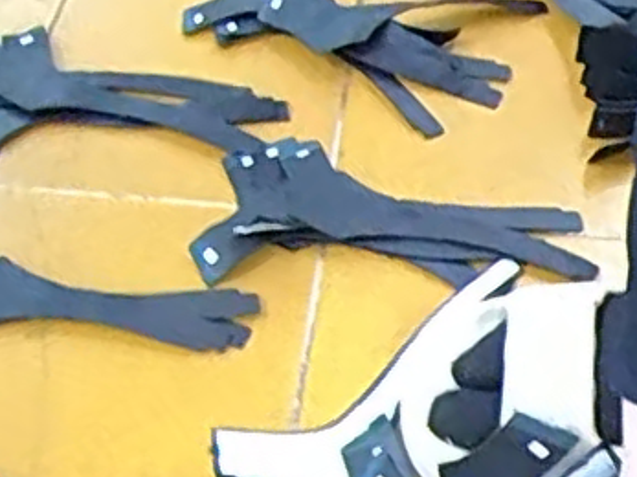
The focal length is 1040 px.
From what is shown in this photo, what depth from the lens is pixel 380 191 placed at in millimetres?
621

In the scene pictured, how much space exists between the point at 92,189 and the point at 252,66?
0.428ft

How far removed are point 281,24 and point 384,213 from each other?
0.171 meters

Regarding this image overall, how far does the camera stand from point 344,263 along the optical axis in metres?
0.572

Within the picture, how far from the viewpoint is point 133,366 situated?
53.5cm

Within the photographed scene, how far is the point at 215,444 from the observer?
19.77 inches

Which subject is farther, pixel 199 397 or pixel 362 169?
pixel 362 169

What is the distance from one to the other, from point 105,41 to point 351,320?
0.267 metres

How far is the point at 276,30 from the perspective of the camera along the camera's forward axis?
2.248 ft

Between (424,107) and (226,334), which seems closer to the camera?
(226,334)

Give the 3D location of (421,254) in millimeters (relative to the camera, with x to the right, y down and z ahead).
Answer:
(57, 9, 574)

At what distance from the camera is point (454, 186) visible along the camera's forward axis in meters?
0.617

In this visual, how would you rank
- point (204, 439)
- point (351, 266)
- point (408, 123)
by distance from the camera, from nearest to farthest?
point (204, 439)
point (351, 266)
point (408, 123)

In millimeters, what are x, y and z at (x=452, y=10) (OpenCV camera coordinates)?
(89, -151, 684)

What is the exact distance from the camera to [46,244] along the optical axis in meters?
0.584

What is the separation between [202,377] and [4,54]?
0.908ft

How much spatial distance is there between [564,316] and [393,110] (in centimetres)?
17.0

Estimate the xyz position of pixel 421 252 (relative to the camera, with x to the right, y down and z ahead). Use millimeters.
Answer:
(57, 8, 575)

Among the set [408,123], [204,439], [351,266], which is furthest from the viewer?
[408,123]

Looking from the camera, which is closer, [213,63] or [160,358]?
[160,358]

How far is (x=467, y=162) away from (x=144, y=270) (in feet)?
0.670

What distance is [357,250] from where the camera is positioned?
0.575 m

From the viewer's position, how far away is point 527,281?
1.850ft
